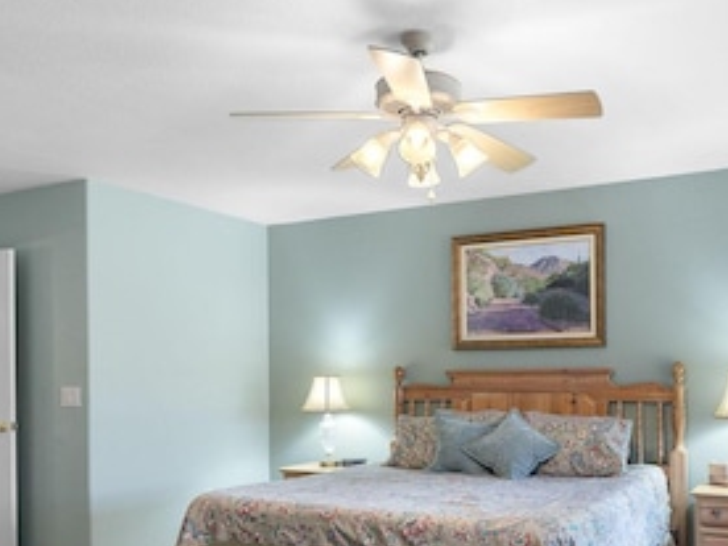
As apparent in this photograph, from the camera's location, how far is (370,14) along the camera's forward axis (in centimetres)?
291

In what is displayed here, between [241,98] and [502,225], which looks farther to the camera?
[502,225]

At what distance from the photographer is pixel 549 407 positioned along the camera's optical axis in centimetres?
507

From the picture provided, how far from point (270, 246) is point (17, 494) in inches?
104

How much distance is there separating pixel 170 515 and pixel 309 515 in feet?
8.37

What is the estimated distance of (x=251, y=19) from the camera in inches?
118

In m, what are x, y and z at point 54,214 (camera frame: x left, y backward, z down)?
(1.98, -5.52, -0.34)

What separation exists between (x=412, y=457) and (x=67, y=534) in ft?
7.54

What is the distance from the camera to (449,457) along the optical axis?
465cm

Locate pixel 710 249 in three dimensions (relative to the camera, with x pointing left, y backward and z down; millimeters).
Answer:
(-2174, -4747, -145)

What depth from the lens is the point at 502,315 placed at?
5.46 meters

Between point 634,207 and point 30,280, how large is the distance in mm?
4021

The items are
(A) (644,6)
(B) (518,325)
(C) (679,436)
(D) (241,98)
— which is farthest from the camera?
(B) (518,325)

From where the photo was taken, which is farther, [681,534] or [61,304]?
[61,304]

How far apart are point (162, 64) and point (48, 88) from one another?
638 millimetres

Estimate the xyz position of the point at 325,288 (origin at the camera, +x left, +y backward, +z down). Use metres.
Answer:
(0.27, -6.37, 0.15)

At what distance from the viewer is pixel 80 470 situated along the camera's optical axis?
5169mm

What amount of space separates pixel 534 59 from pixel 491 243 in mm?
2416

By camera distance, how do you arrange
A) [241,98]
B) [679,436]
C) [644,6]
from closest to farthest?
[644,6]
[241,98]
[679,436]

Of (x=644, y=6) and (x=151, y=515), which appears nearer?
(x=644, y=6)

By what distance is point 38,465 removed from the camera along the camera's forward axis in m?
5.40

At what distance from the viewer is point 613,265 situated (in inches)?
201

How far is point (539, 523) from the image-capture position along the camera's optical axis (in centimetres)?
296
